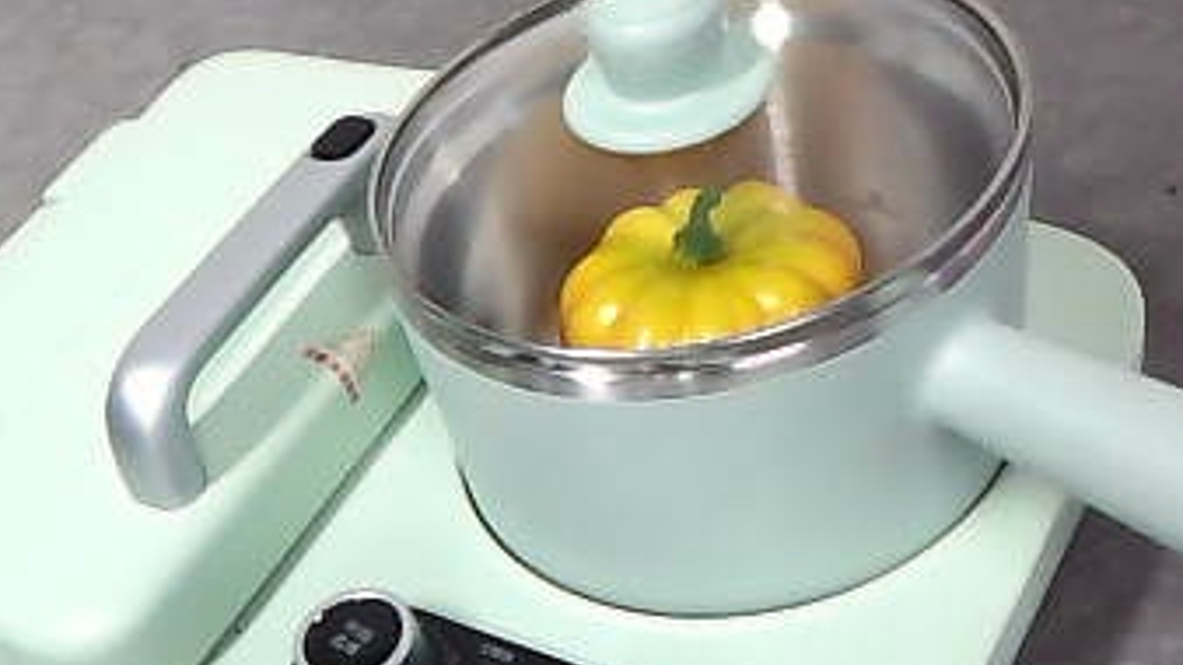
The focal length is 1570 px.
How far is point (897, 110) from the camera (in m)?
0.395
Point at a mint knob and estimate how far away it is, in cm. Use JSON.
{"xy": [656, 33], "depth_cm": 34.6}
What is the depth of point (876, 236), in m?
0.405
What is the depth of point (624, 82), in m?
0.356
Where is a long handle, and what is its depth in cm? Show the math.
Pixel: (1142, 456)
Edges: (1104, 512), (1168, 383)
Apparent span = √((1168 − 1104)² + (512 − 383)²) = 144 px
Real span ≈ 2.9 cm
Depth = focal length × real span ÷ apparent span = 1570 × 2.9 ÷ 144 = 31.6 cm
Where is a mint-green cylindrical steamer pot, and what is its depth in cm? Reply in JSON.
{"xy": [722, 463], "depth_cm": 35.3}
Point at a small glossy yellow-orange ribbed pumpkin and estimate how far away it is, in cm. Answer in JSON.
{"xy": [708, 267], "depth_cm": 40.8}
